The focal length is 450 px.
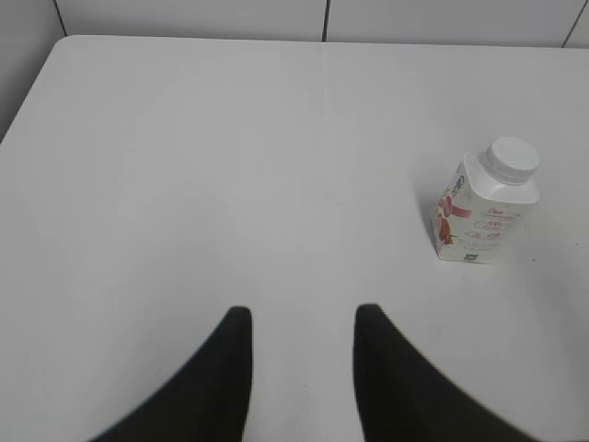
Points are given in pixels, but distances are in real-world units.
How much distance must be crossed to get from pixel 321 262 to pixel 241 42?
42.7 cm

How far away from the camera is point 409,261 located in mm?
425

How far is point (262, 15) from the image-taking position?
2.218 ft

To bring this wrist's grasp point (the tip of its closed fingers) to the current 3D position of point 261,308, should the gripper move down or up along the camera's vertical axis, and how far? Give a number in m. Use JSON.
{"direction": "down", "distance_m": 0.052}

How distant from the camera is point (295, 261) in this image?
0.422m

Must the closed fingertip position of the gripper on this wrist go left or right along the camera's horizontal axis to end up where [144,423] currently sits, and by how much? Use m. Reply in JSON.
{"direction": "left", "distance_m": 0.026}

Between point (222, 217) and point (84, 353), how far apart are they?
0.169 metres

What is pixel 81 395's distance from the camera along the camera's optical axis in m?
0.333

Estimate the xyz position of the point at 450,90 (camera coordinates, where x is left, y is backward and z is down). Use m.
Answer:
(-0.215, -0.627, -0.159)

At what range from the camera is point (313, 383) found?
0.345 m

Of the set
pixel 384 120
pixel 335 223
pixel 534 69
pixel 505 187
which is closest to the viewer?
pixel 505 187

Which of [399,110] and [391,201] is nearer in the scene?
[391,201]

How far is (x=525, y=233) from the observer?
453mm

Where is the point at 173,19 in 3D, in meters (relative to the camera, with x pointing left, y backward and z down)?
(0.181, -0.683, -0.279)

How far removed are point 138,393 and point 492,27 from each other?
0.679 meters

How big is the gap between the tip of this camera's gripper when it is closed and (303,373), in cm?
24.8

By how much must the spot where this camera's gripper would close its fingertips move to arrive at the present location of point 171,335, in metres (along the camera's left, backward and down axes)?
(0.102, -0.248, 0.069)

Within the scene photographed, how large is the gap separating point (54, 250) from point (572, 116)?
627 mm

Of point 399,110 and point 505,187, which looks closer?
point 505,187

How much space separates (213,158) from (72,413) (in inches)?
11.23

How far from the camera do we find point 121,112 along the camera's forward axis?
1.863ft

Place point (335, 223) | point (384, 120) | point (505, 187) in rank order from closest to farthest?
point (505, 187), point (335, 223), point (384, 120)

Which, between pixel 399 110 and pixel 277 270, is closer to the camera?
pixel 277 270

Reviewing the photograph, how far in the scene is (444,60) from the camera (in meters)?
0.684

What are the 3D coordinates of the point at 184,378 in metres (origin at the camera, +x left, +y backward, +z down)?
(0.020, -0.084, 0.032)

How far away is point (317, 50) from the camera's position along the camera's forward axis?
695mm

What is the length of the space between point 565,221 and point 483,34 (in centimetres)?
36.1
